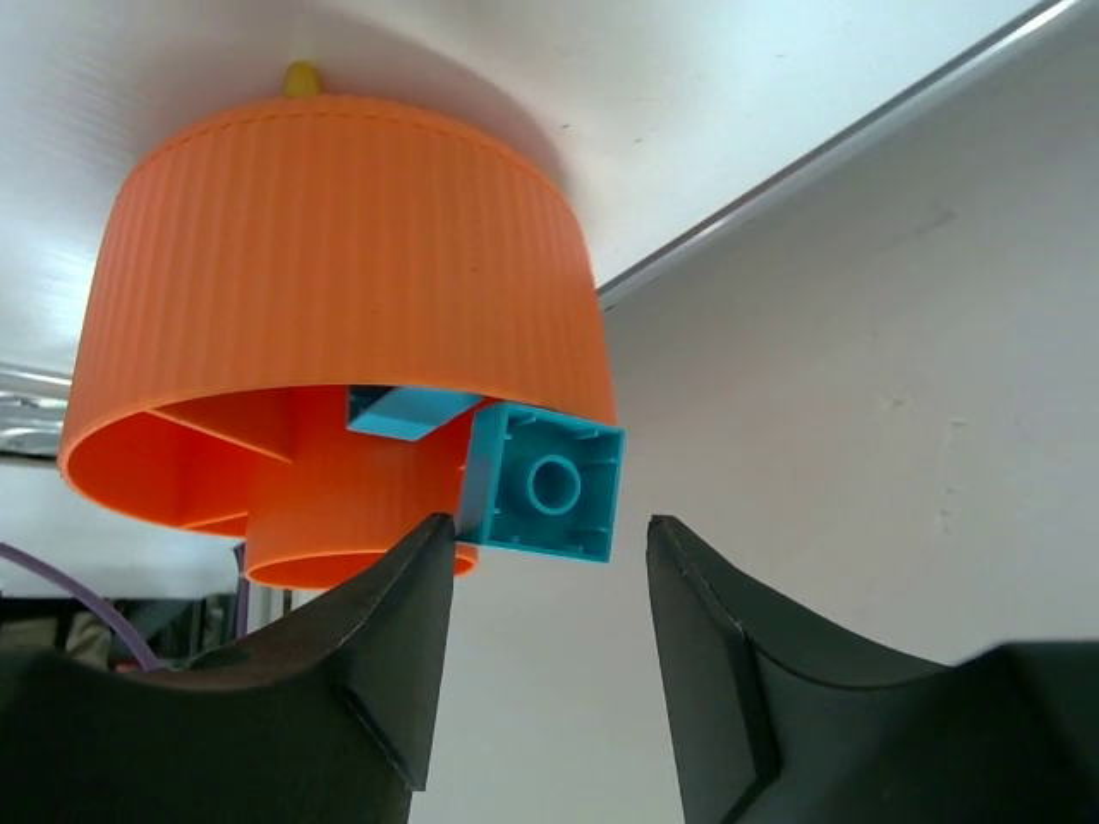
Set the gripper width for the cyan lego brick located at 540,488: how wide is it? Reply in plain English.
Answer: The span of the cyan lego brick located at 540,488 from edge to edge is 3.6 cm.
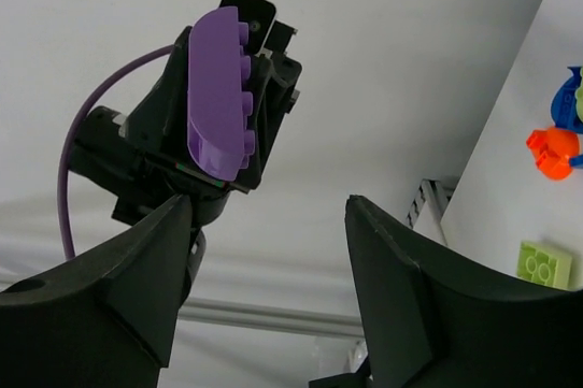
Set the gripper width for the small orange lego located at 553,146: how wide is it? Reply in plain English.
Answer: The span of the small orange lego located at 553,146 from edge to edge is 3.6 cm.
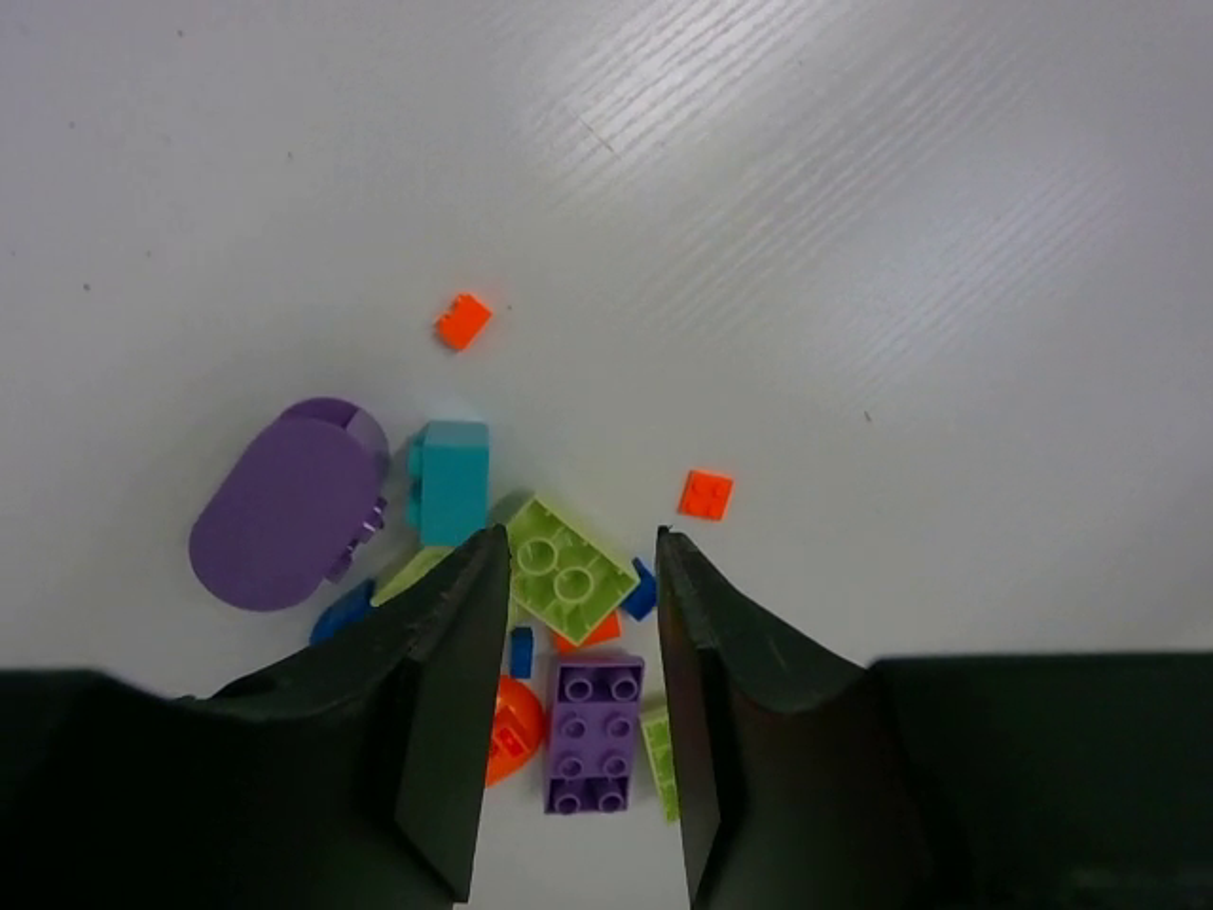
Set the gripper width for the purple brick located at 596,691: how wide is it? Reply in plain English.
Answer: The span of the purple brick located at 596,691 from edge to edge is 3.1 cm.
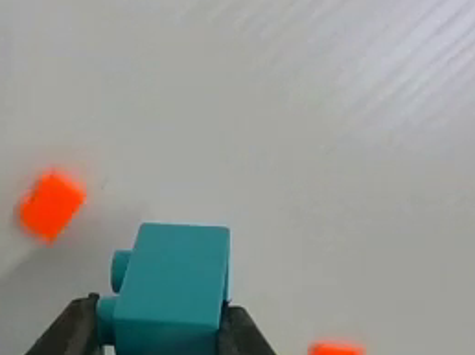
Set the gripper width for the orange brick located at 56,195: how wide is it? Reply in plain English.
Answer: The span of the orange brick located at 56,195 from edge to edge is 1.2 cm.
